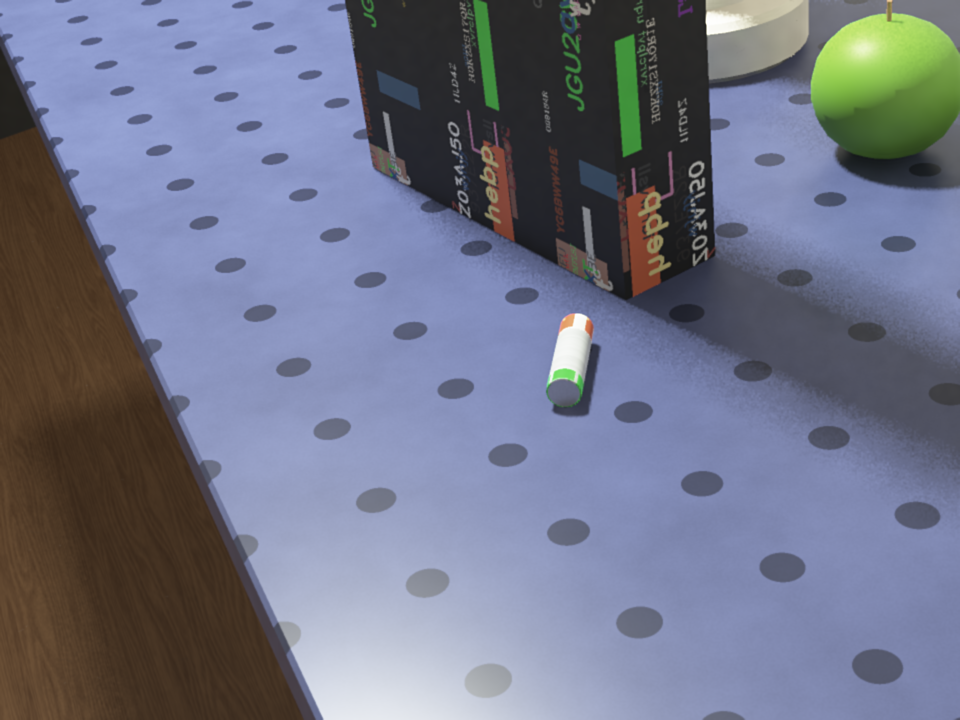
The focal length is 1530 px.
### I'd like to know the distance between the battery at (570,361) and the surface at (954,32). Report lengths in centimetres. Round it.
42 centimeters

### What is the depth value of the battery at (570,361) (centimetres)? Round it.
62 centimeters

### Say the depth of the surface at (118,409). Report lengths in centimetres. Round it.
241 centimeters

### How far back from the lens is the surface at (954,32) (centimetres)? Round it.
90 centimeters

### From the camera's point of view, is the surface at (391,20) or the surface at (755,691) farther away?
the surface at (391,20)

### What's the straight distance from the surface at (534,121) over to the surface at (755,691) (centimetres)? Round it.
30 centimeters

